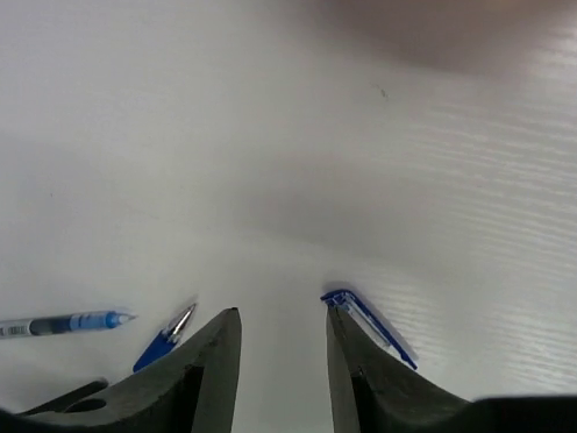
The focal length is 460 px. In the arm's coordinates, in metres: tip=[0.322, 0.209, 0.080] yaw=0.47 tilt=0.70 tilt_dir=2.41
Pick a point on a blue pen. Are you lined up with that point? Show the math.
Blue pen: at (163, 338)
Going straight down, the gripper lands at: (324, 272)
Error right in the image: about -0.083 m
Error up in the image: about -0.040 m
Image right, in the arm's axes = (cos(yaw), sin(yaw)) = (cos(0.47), sin(0.47)) = (0.892, 0.453)
Image up, in the arm's axes = (-sin(yaw), cos(yaw)) = (-0.453, 0.892)
Move = error right * image right + error up * image up = -0.083 * (0.892, 0.453) + (-0.040) * (-0.453, 0.892) = (-0.056, -0.073) m
New position = tip + move = (0.322, 0.209) + (-0.056, -0.073) = (0.266, 0.136) m
Distance to move = sqrt((-0.056)^2 + (-0.073)^2) = 0.092 m
Lined up (within 0.02 m)? 0.092 >= 0.02, so no
